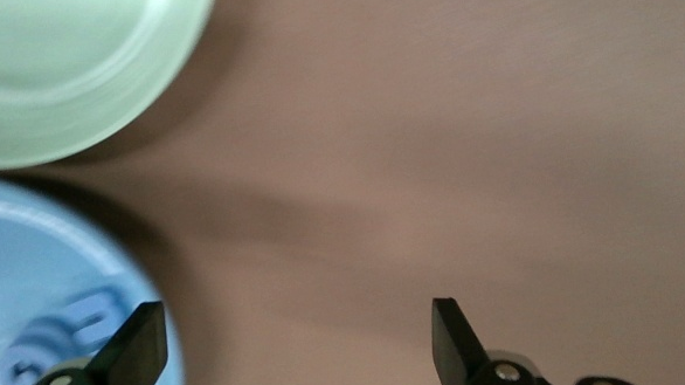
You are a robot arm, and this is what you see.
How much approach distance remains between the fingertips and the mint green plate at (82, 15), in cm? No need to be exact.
5

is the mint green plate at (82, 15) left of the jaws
yep

